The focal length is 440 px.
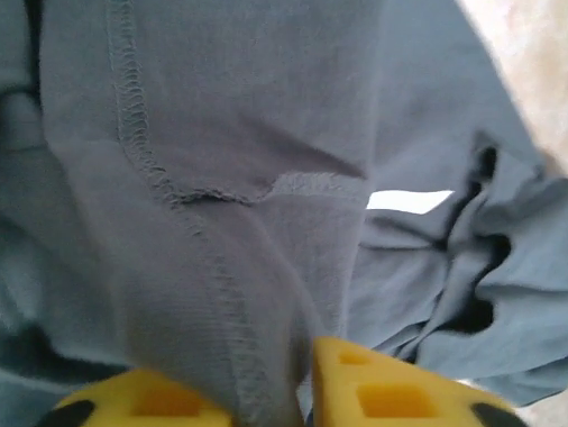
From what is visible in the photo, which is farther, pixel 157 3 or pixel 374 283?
pixel 374 283

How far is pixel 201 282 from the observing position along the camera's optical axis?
0.076 metres

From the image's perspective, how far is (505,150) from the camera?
0.986ft

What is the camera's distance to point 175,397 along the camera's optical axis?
73 millimetres

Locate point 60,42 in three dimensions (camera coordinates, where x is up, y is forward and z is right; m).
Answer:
(0.050, 0.125, -0.066)

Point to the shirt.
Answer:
(220,147)

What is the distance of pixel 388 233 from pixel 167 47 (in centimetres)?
17.1

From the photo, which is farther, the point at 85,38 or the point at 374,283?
the point at 374,283

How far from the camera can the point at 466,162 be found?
290 mm

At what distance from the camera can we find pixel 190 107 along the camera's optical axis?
139 mm

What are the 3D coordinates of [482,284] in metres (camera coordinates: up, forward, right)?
(-0.046, 0.290, 0.129)

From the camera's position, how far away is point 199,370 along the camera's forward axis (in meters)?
0.073

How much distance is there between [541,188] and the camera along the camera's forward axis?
1.023 ft

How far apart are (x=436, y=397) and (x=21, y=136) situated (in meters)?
0.124

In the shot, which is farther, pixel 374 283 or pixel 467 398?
pixel 374 283

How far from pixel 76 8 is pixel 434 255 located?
0.235 meters

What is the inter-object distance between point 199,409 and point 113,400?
13 mm

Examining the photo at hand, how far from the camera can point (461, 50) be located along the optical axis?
0.895ft
